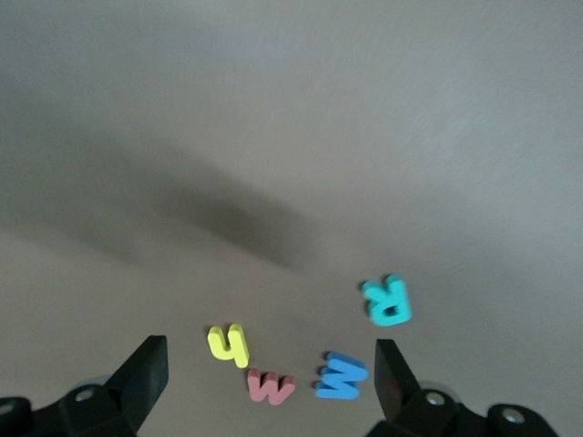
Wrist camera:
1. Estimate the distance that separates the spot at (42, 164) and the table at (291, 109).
14.7 cm
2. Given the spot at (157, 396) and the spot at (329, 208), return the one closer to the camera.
the spot at (157, 396)
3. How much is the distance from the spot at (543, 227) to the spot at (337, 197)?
13.3 cm
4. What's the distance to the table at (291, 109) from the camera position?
19.3 cm
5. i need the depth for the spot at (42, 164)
20.2 cm
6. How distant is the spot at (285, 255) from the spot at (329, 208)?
4.2 cm
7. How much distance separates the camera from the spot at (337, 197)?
21.2 cm
